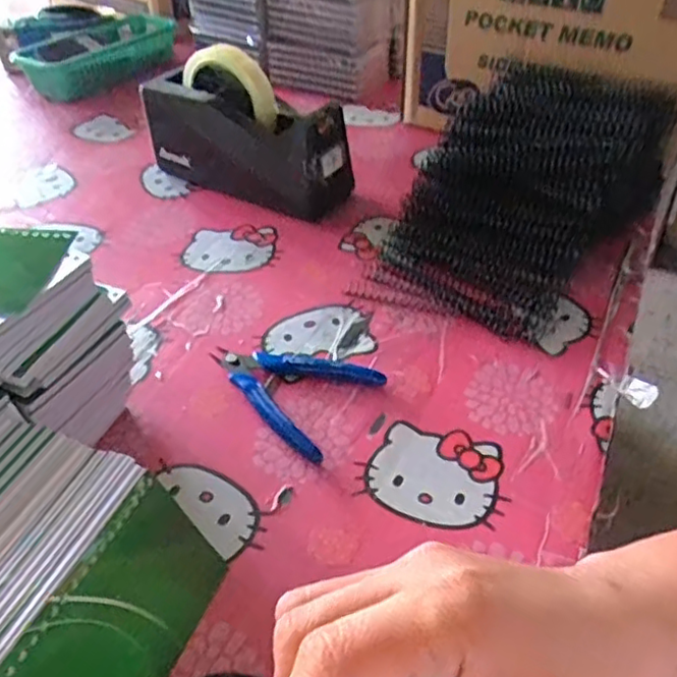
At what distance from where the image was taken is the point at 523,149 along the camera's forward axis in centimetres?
54.9

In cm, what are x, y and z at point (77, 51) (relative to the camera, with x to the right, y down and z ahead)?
(-33.2, -36.6, 85.6)

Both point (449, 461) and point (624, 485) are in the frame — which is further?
point (624, 485)

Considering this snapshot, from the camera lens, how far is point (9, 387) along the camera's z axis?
357 mm

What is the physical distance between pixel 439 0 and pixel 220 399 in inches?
18.90

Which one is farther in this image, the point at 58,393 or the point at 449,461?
the point at 449,461

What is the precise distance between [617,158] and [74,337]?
0.42m

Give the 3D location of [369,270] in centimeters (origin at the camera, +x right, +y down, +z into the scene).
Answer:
(2.6, -5.7, 55.3)

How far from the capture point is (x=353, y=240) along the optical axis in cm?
59.2

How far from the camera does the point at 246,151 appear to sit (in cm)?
61.2

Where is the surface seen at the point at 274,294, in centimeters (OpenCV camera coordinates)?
(-5.2, -3.6, 54.0)

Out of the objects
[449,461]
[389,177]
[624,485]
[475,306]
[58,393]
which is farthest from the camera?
[624,485]

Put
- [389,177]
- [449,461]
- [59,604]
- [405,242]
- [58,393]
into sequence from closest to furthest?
[59,604], [58,393], [449,461], [405,242], [389,177]

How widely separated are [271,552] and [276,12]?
690 millimetres

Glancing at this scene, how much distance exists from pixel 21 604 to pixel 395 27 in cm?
75.6

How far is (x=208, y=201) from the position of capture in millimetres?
655

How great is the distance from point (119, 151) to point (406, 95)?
328 millimetres

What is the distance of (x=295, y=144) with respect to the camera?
23.10 inches

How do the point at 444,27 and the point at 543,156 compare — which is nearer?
the point at 543,156

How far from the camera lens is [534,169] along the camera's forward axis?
543 millimetres

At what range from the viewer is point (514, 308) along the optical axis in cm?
51.4

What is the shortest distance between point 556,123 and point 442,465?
12.38 inches

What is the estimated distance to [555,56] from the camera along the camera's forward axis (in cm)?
64.4
